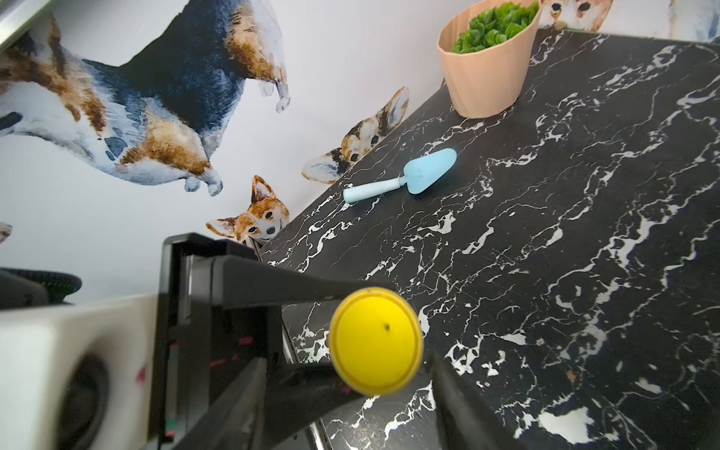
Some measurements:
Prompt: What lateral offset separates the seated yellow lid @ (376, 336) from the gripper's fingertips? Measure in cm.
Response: 1 cm to the right

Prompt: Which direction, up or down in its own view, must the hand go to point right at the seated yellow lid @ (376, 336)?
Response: up

